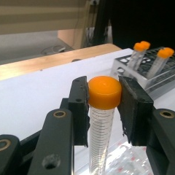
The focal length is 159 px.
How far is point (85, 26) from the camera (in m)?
1.83
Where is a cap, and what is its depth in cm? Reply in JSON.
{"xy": [105, 92], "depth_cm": 9.6}
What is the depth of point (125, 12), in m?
1.38
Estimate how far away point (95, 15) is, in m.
1.82
